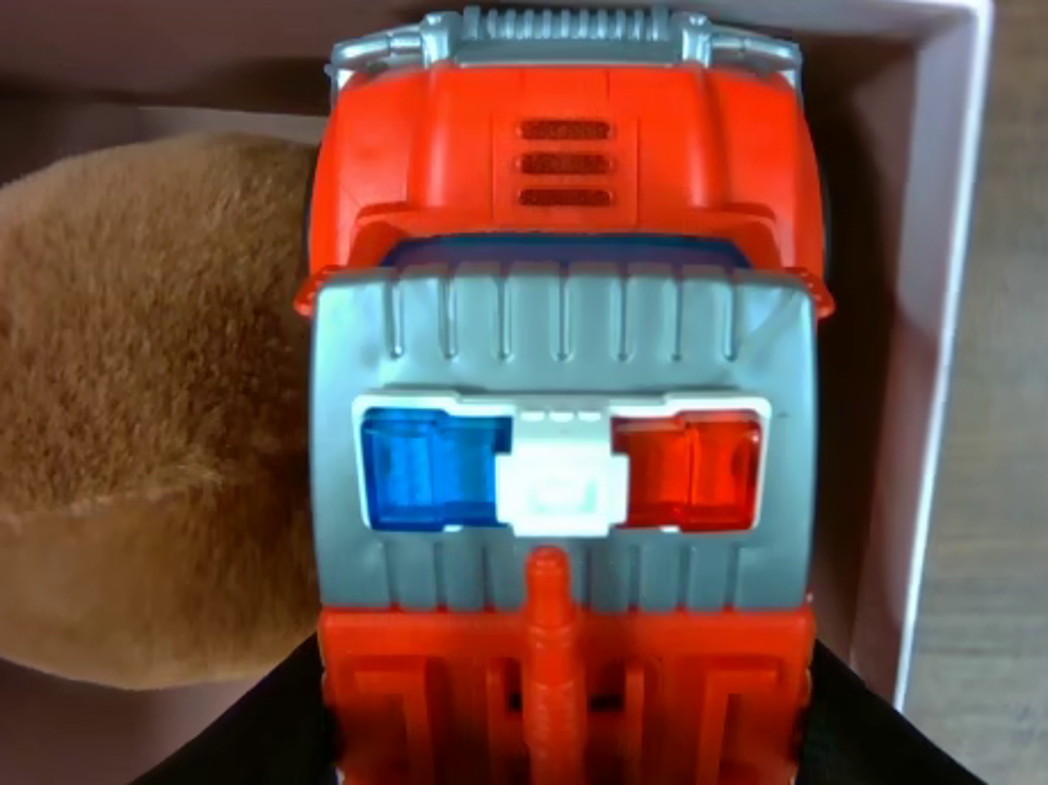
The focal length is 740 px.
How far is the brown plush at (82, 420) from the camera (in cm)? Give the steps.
Real size ≈ 7.3 cm
Edges: (80, 159), (85, 679)
Size in pixels = √((85 − 80)² + (679 − 159)²) = 520 px
Depth = focal length × real size ÷ size in pixels = 740 × 7.3 ÷ 520 = 10.4 cm
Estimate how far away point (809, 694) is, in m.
0.070
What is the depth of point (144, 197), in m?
0.100
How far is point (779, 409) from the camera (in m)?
0.062
